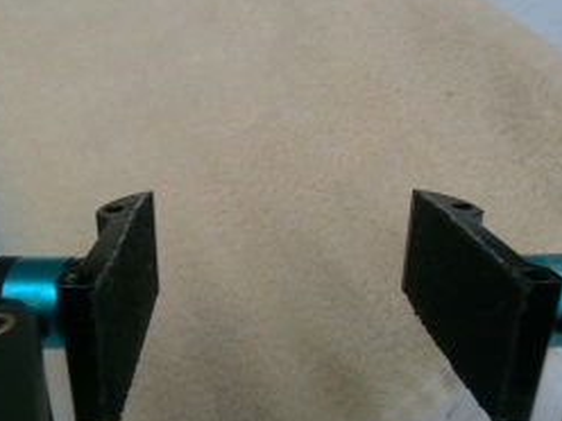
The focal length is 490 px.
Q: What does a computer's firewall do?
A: It monitors network traffic and blocks connections that its rules do not allow.
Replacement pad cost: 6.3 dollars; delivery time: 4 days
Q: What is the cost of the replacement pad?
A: 6.3 dollars
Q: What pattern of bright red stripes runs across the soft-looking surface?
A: There are no red stripes; the surface is a plain beige or tan.
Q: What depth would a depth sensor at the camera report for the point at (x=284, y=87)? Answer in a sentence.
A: The point at (x=284, y=87) is at a depth of 20.5 cm.
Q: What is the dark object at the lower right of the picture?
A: It is one of the gripper's black jaws.
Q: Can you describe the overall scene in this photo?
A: Two black gripper jaws with shiny teal parts behind them reach in from the left and right sides. Between and beyond them is a soft-looking beige surface, with paler areas showing at the upper right and lower right corners. Nothing is held between the jaws.
